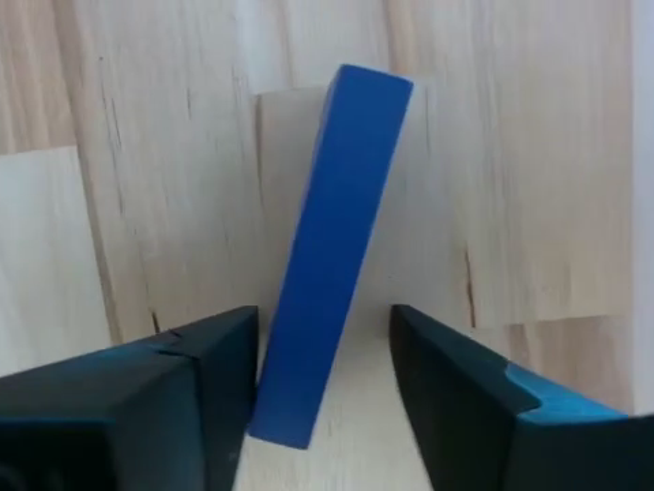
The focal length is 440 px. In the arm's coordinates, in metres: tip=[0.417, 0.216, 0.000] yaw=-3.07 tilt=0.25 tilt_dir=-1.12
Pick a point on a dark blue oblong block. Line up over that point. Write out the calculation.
Dark blue oblong block: pixel (330, 246)
Spot straight below the gripper: (324, 327)
Gap right in the image ≈ 0.002 m
Gap up in the image ≈ 0.022 m
Image right, in the arm's axes = (cos(yaw), sin(yaw)) = (cos(-3.07), sin(-3.07)) = (-0.997, -0.072)
Image up, in the arm's axes = (-sin(yaw), cos(yaw)) = (0.072, -0.997)
Move = gap right × image right + gap up × image up = 0.002 × (-0.997, -0.072) + 0.022 × (0.072, -0.997) = (0.000, -0.022) m
New position = tip + move = (0.417, 0.216) + (0.000, -0.022) = (0.417, 0.194) m
Distance to move = √(0.000² + (-0.022)²) = 0.022 m
Already lined up (within 0.02 m)? 0.022 ≥ 0.02, so no
